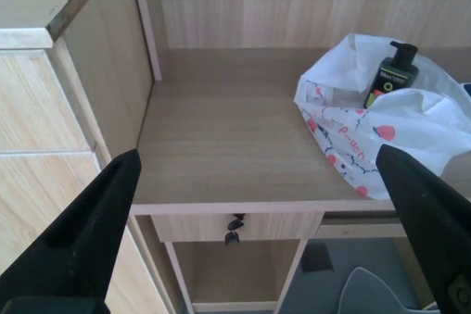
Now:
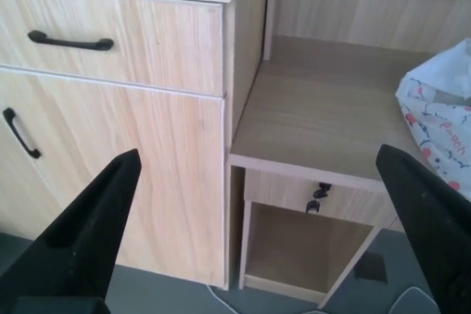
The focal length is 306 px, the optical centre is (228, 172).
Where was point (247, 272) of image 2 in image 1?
[193, 301]
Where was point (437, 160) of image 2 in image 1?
[342, 166]
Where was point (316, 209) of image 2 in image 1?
[236, 239]
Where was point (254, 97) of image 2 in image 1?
[148, 128]
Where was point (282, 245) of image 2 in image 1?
[224, 262]
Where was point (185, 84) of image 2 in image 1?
[40, 143]
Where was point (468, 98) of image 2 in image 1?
[362, 92]
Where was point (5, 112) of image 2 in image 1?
out of view
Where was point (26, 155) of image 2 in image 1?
out of view
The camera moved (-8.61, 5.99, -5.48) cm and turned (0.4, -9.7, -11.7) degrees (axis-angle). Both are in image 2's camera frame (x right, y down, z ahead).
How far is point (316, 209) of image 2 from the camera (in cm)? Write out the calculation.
Match in image 1: (236, 239)
Lens distortion: small
Corrected for the turn = (236, 239) rotated by (-0.4, 9.7, 11.7) degrees = (274, 248)
Disparity in x = 274 - 316 = -42 px
Pixels from centre = 274 - 228 = 46 px
Depth = (focal length * move right - pixels from centre * move ahead) / disparity = (306 * (-8.61) - 46 * (-5.48)) / (-42) = (-2634.66 - (-252.08)) / (-42) = -2382.58 / (-42) = 56.7 cm
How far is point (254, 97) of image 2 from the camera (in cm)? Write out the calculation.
Match in image 1: (148, 128)
Lens distortion: small
Corrected for the turn = (148, 128) rotated by (-0.4, 9.7, 11.7) degrees = (211, 122)
Disparity in x = 211 - 254 = -43 px
Pixels from centre = 211 - 228 = -17 px
Depth = (focal length * move right - pixels from centre * move ahead) / disparity = (306 * (-8.61) - (-17) * (-5.48)) / (-43) = (-2634.66 - 93.16) / (-43) = -2727.82 / (-43) = 63.4 cm
